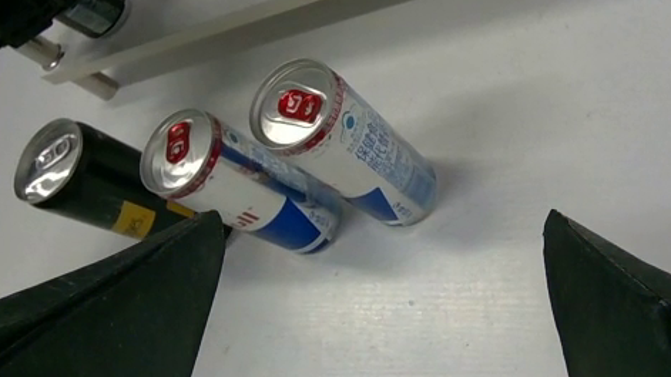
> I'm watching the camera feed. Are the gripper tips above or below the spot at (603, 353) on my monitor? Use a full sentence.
In the 2D image, the gripper tips are above the spot at (603, 353).
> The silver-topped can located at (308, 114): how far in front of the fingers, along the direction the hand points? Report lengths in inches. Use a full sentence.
Projected onto the approach axis, the distance from the fingertips to the silver-topped can located at (308, 114) comes to 4.3 in.
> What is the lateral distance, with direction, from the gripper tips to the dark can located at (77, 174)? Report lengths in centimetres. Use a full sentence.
Relative to the jaws, the side-to-side position of the dark can located at (77, 174) is 18.1 cm to the left.
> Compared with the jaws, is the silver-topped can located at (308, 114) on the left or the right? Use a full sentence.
For alignment with the silver-topped can located at (308, 114), the direction of travel is left.
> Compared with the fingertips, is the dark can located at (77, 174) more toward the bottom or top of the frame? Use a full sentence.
The dark can located at (77, 174) is closer to the top edge than the fingertips.
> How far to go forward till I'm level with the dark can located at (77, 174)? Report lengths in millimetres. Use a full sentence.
Depth-wise, along the approach, the dark can located at (77, 174) lies in front of the fingers by 115 mm.
